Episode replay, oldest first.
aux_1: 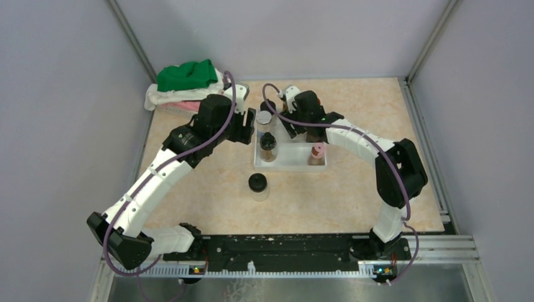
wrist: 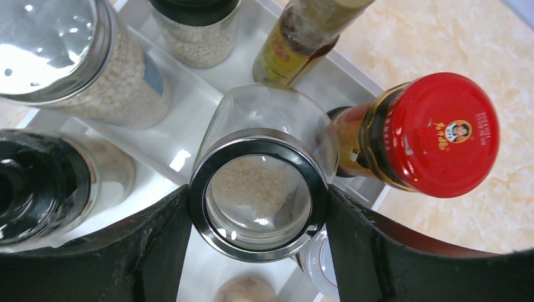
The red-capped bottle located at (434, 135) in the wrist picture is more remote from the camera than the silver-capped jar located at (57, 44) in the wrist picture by 0.044 metres.
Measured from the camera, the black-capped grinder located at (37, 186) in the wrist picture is 0.126 metres away.
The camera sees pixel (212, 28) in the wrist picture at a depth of 0.172 metres.
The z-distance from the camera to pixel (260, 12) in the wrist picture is 0.234 metres.
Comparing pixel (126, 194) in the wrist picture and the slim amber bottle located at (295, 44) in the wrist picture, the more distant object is pixel (126, 194) in the wrist picture.
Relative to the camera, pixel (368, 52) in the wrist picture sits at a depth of 0.283 metres.
